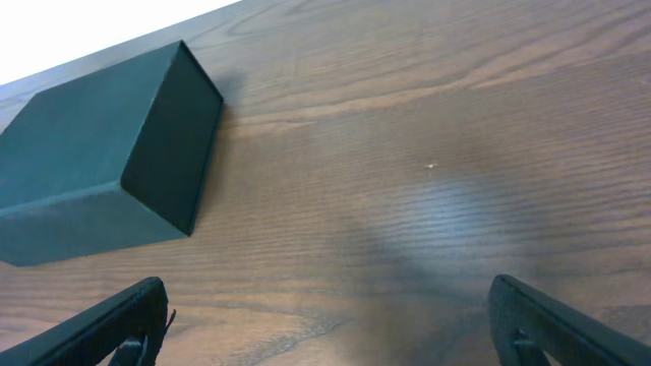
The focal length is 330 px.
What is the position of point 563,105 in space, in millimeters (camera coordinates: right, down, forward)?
(176, -56, 240)

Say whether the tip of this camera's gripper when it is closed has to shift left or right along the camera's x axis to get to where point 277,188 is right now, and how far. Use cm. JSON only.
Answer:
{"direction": "left", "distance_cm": 3.9}

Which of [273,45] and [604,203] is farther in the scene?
[273,45]

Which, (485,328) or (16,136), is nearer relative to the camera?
(485,328)

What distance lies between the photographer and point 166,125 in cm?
28.4

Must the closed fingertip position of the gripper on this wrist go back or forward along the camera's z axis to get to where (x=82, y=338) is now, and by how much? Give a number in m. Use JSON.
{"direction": "back", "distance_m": 0.029}

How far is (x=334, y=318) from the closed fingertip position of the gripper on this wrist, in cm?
12.1

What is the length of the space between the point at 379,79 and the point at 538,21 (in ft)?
0.494

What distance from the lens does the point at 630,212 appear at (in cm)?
18.5

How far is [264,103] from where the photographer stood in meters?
0.362

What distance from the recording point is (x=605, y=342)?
62mm

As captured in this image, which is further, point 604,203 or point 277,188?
point 277,188

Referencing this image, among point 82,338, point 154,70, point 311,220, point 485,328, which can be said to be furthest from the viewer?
point 154,70

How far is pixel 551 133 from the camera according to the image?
229 millimetres

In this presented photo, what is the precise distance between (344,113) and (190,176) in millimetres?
154

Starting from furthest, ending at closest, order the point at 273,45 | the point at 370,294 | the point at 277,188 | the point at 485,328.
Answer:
1. the point at 273,45
2. the point at 277,188
3. the point at 370,294
4. the point at 485,328

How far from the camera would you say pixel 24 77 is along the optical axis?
0.706 m

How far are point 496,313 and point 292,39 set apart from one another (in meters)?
0.410

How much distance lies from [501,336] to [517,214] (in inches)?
5.54

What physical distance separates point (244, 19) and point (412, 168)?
1.317 feet

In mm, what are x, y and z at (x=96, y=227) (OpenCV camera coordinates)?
(-183, 37, 265)

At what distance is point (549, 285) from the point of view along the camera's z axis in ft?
0.581

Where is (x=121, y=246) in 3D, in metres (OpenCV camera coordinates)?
(-0.180, 0.058, 0.294)

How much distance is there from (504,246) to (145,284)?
190mm

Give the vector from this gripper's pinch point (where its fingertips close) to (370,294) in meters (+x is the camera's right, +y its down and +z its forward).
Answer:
(0.030, 0.036, 0.111)

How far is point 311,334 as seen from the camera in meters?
0.203

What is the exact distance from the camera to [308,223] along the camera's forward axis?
0.251 metres
